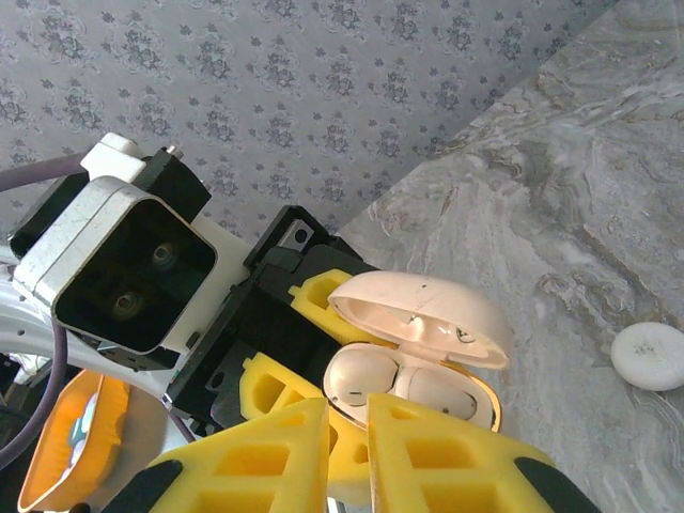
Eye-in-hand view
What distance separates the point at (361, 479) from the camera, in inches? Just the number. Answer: 4.3
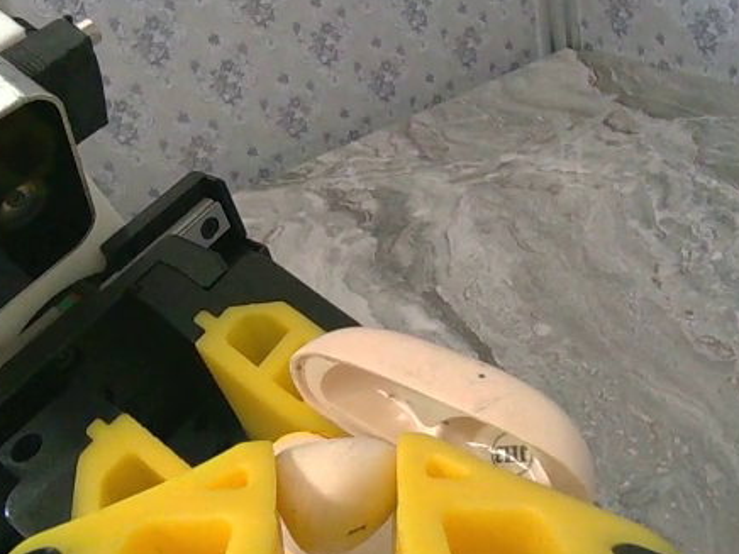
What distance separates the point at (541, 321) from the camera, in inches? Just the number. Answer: 16.9
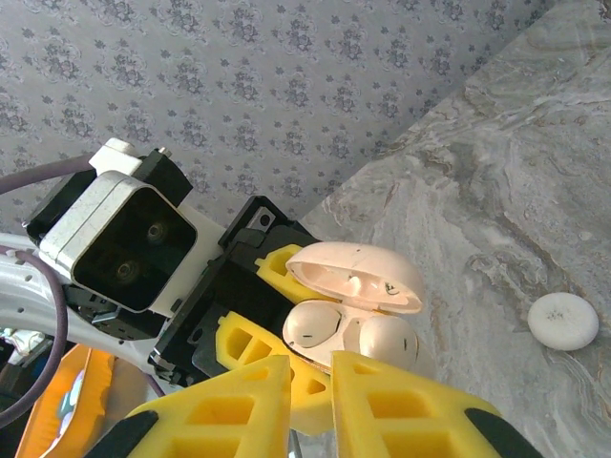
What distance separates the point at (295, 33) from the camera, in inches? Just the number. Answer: 22.8
